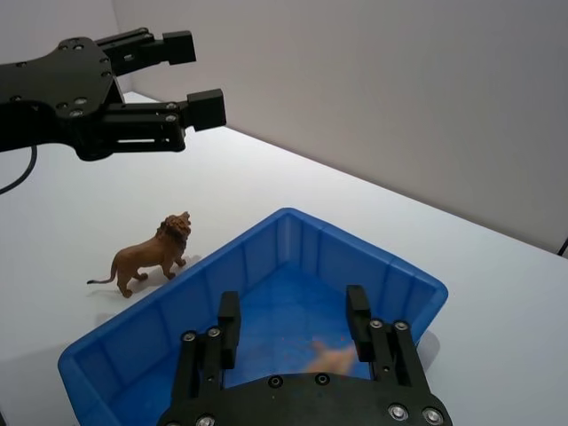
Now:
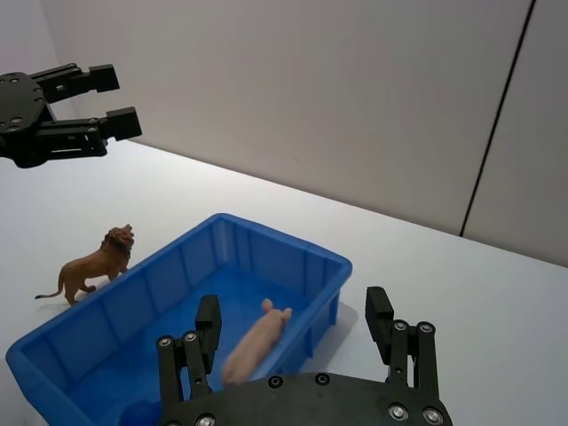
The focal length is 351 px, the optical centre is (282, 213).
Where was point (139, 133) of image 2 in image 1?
[224, 122]
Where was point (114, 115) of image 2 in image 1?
[197, 100]
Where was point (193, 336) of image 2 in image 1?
on the gripper
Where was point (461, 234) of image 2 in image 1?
[561, 253]
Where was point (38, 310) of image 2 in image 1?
[89, 295]
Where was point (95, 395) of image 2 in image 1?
[146, 404]
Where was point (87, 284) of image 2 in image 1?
[139, 272]
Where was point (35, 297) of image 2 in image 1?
[87, 282]
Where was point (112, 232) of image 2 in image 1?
[169, 220]
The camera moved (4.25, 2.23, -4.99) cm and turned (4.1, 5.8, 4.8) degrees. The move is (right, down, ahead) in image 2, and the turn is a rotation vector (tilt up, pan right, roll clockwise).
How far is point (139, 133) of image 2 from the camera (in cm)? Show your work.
Same point in image 1: (224, 122)
Lens distortion: small
Without the rotation = (224, 122) rotated by (-4.1, -5.8, -4.8) degrees = (181, 153)
Disparity in x = 181 − 139 = 42 px
Pixels from centre = 181 − 282 = -101 px
Depth = (focal length × move right − pixels from centre × move ahead) ÷ disparity = (351 × 4.25 − (-101) × (-4.99)) ÷ 42 = (1491.75 − 503.99) ÷ 42 = 987.76 ÷ 42 = 23.5 cm
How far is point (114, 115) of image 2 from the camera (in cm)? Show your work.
Same point in image 1: (197, 100)
Lens distortion: small
Without the rotation = (197, 100) rotated by (-4.1, -5.8, -4.8) degrees = (152, 133)
Disparity in x = 152 − 114 = 38 px
Pixels from centre = 152 − 282 = -130 px
Depth = (focal length × move right − pixels from centre × move ahead) ÷ disparity = (351 × 4.25 − (-130) × (-4.99)) ÷ 38 = (1491.75 − 648.7) ÷ 38 = 843.05 ÷ 38 = 22.2 cm
